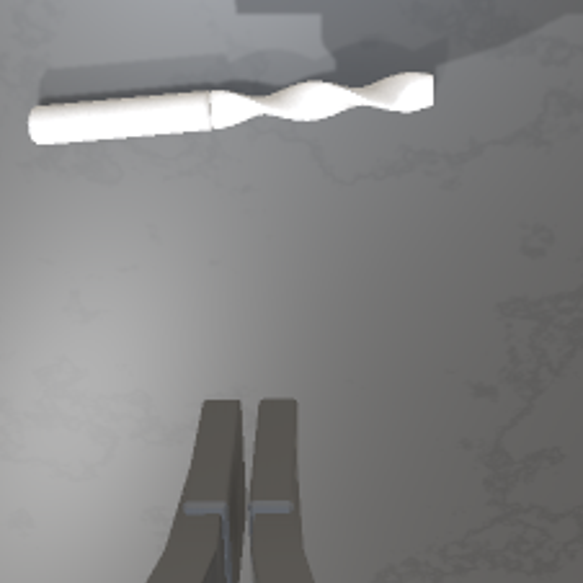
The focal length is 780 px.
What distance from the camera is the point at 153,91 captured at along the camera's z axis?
0.212 meters

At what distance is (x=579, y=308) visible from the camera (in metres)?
0.260

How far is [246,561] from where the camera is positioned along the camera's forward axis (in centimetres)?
35.2

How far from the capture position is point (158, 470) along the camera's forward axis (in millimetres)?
315

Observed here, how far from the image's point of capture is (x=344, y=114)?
215 millimetres
